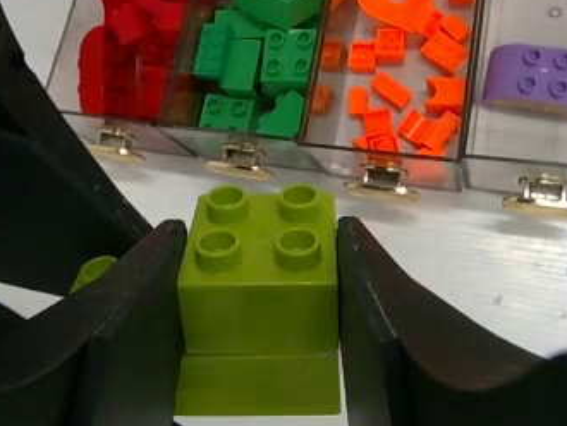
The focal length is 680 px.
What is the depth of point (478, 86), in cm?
39.1
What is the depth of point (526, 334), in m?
0.34
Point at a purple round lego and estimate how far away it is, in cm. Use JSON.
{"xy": [555, 81], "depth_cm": 35.4}
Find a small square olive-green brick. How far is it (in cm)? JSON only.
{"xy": [258, 268], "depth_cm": 13.4}
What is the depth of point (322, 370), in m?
0.14
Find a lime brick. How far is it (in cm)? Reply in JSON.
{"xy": [220, 385], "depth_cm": 14.2}
